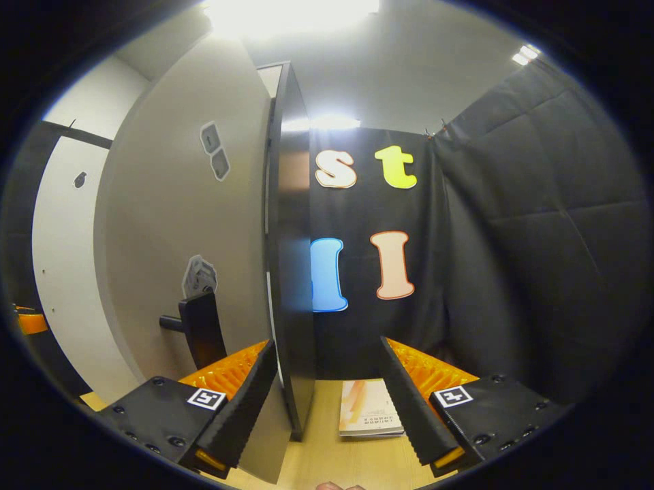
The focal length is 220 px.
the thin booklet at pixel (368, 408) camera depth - 42.2 centimeters
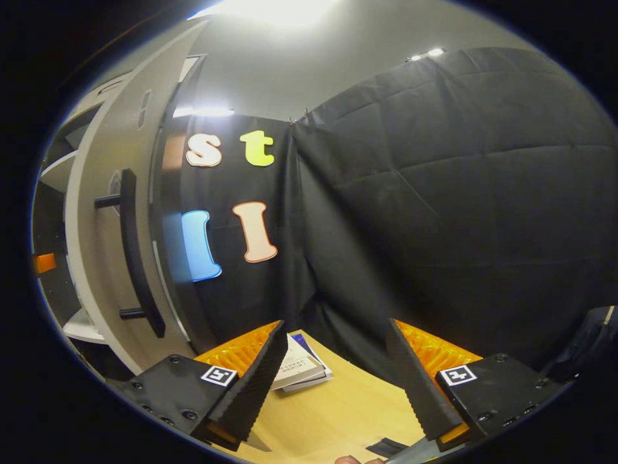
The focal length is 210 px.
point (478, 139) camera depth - 37.2 centimeters
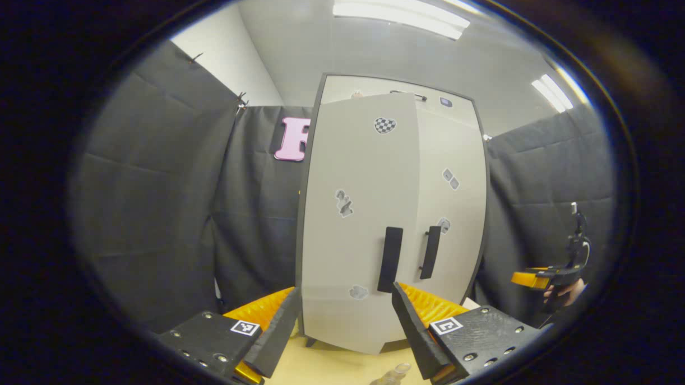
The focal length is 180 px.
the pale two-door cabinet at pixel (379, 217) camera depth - 36.1 centimeters
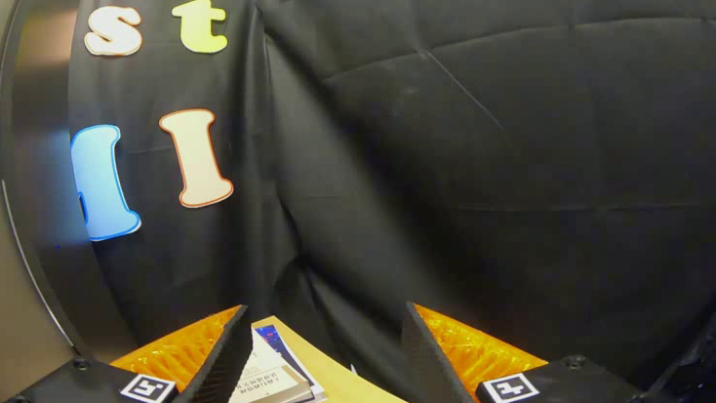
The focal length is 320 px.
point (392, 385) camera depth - 76.6 centimeters
